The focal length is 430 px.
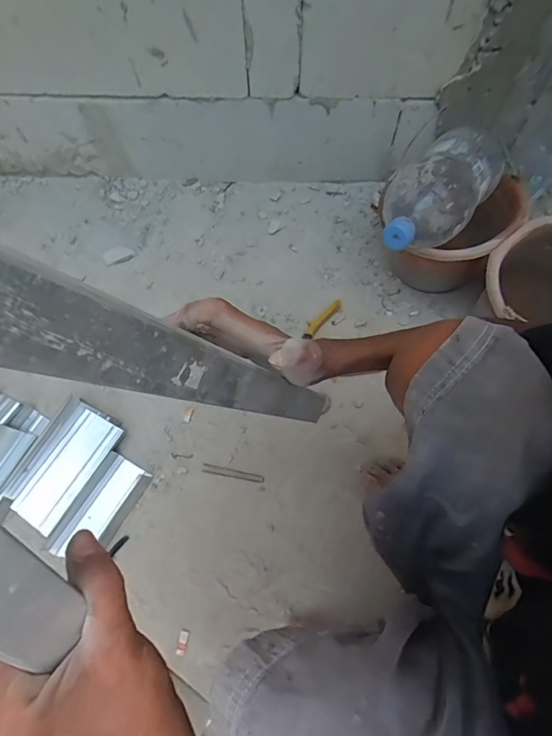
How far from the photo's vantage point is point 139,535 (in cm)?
68.3

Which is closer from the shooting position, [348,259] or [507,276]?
[507,276]

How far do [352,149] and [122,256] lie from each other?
1.744 ft

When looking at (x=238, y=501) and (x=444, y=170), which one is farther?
(x=238, y=501)

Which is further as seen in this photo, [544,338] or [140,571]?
[140,571]

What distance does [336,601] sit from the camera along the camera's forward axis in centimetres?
62.7

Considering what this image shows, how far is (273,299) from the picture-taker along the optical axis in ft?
2.786

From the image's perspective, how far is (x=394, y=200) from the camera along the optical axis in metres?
0.618

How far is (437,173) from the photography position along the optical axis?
59.0 cm

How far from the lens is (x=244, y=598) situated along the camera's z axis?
2.110ft

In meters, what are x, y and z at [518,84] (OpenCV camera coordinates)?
(0.401, -0.467, 0.705)

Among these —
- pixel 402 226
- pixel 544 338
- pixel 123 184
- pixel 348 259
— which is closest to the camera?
pixel 544 338

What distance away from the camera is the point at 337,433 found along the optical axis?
74.4cm

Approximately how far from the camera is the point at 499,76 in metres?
0.690

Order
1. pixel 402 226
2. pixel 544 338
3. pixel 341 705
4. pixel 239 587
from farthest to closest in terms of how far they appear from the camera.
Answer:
pixel 239 587 → pixel 402 226 → pixel 544 338 → pixel 341 705

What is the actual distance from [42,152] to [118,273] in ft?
1.137

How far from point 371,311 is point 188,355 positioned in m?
0.644

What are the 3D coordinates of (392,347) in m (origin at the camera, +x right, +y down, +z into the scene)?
(0.116, -0.020, 0.427)

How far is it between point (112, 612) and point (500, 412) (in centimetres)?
25.5

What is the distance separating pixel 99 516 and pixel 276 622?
325mm

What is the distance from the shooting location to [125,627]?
22.0 centimetres

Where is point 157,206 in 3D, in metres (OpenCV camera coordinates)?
(-0.268, -0.364, 0.963)

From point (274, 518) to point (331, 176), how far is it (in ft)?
2.387
